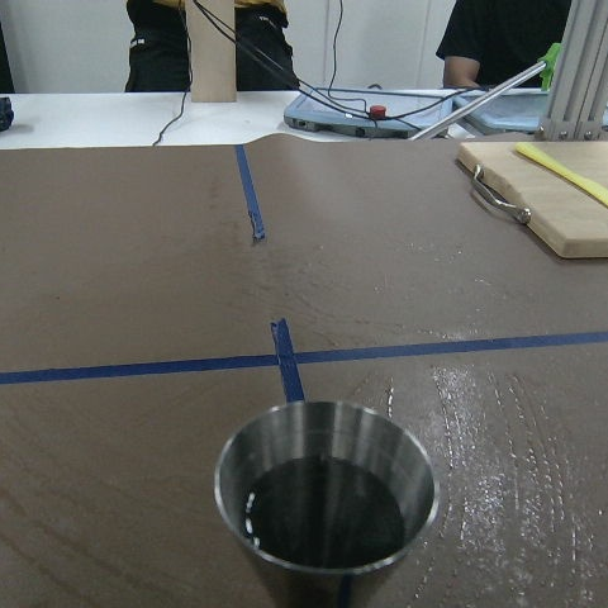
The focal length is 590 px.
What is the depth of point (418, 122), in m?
1.020
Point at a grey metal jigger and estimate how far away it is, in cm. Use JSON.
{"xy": [326, 430], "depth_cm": 14.8}
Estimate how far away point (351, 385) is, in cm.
32.6
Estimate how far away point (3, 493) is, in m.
0.260
